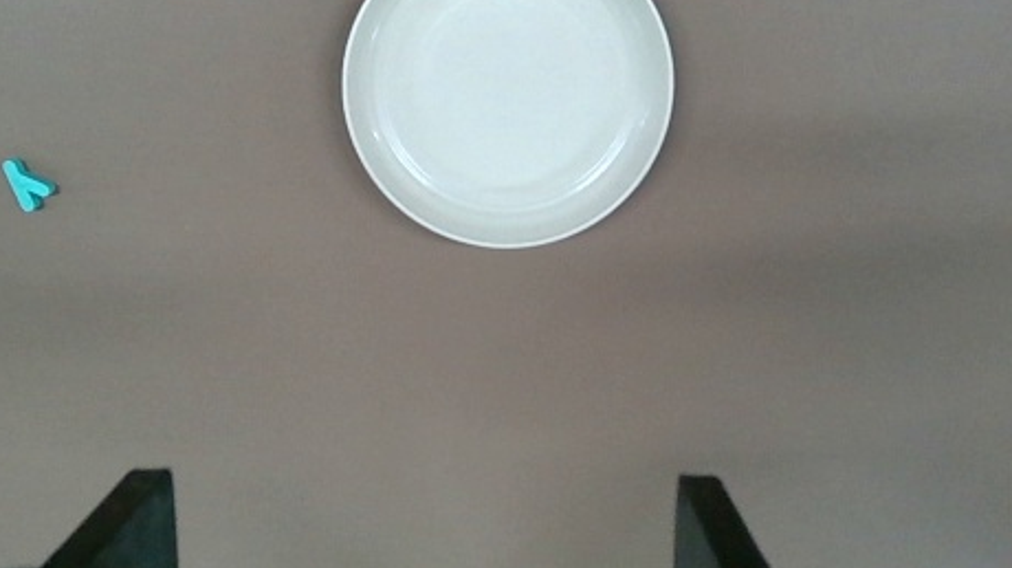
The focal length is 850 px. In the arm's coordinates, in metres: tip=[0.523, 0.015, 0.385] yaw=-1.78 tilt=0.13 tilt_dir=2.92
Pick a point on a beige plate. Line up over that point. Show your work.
Beige plate: at (511, 86)
Spot straight below the gripper: (466, 131)
Gap right in the image ≈ 0.028 m
Gap up in the image ≈ 0.028 m
Image right, in the arm's axes = (cos(yaw), sin(yaw)) = (cos(-1.78), sin(-1.78)) = (-0.208, -0.978)
Image up, in the arm's axes = (-sin(yaw), cos(yaw)) = (0.978, -0.208)
Move = gap right × image right + gap up × image up = 0.028 × (-0.208, -0.978) + 0.028 × (0.978, -0.208) = (0.022, -0.033) m
New position = tip + move = (0.523, 0.015) + (0.022, -0.033) = (0.545, -0.018) m
Distance to move = √(0.022² + (-0.033)²) = 0.040 m
Lined up already (within 0.02 m)? 0.040 ≥ 0.02, so no
